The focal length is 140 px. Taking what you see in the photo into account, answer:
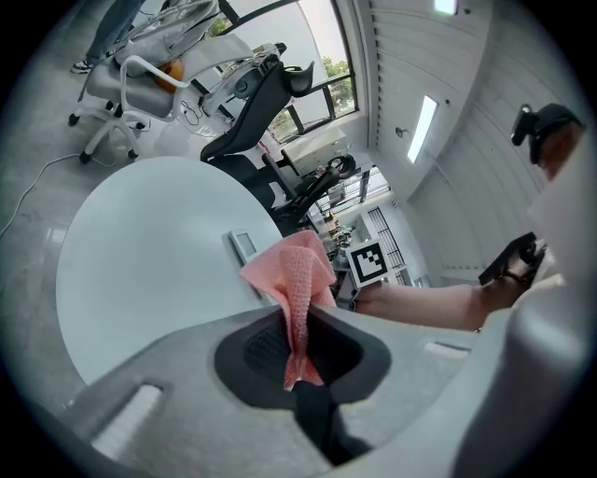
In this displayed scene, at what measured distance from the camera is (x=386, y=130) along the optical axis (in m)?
2.56

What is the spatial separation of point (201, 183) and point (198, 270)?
0.16 m

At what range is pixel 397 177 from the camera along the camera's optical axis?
306.5 cm

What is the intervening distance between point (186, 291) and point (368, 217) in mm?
4780

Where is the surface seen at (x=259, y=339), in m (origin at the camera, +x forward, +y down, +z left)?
(0.068, 0.058, 0.022)

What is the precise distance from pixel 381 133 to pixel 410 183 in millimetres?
1530

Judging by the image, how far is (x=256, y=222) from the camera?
14.32 inches

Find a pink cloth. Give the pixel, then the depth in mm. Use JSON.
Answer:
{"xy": [298, 280], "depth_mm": 96}

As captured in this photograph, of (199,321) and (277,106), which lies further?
(277,106)

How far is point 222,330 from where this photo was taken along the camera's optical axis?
64mm

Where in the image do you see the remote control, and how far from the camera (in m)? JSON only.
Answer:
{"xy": [242, 246], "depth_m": 0.261}

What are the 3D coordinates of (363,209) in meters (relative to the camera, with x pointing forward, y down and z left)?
(4.316, -0.885, -2.105)

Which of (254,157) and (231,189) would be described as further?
(254,157)

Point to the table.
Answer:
(140, 243)

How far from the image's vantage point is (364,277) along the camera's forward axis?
20.3 centimetres

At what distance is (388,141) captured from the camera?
2745mm

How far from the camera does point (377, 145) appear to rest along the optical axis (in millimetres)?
3334

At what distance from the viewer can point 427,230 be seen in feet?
8.78

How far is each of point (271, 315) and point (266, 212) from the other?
380 mm

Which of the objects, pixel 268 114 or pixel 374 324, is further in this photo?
pixel 268 114
